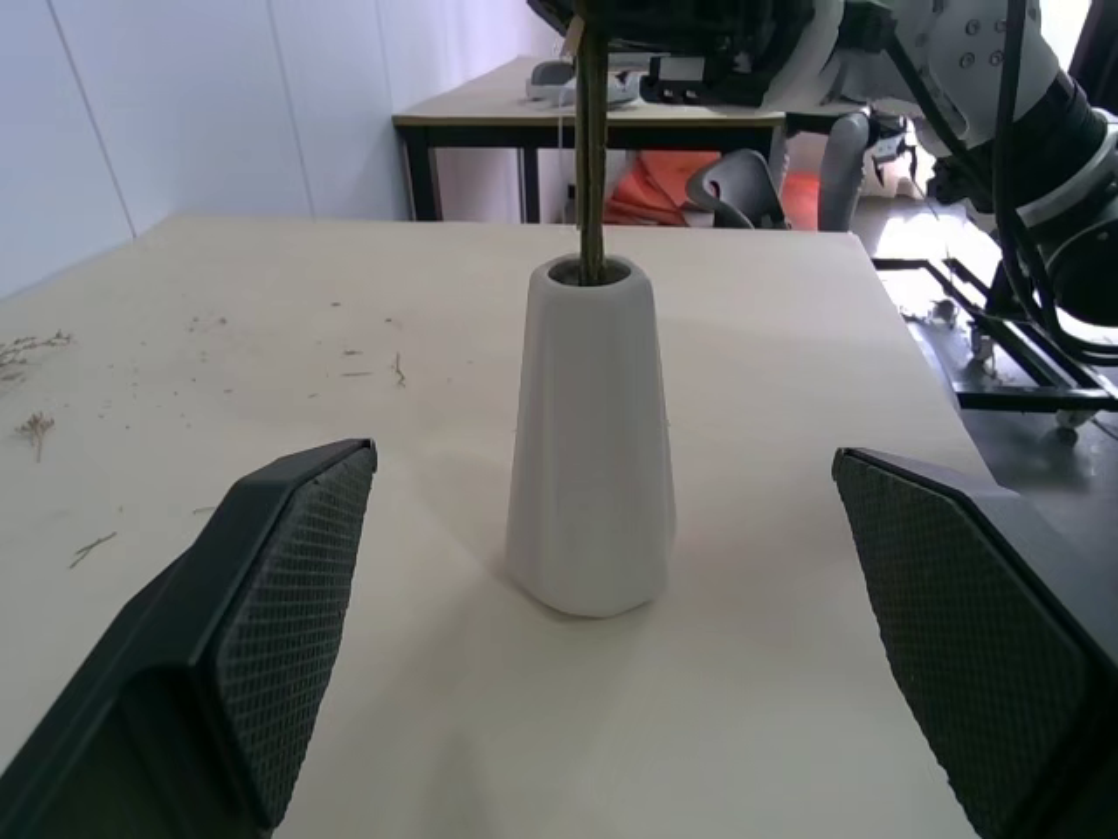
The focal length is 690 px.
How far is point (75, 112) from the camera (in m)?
0.709
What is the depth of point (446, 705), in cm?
25.0
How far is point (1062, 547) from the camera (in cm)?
6.7
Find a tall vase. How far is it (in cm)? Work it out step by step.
Location: (591, 506)
Opposite edges: (583, 616), (615, 259)
Apparent span = sqrt((615 - 583)**2 + (616 - 259)**2) = 358 px
True span ~ 14.1 cm
Depth = focal length * true span / apparent span = 690 * 14.1 / 358 = 27.2 cm
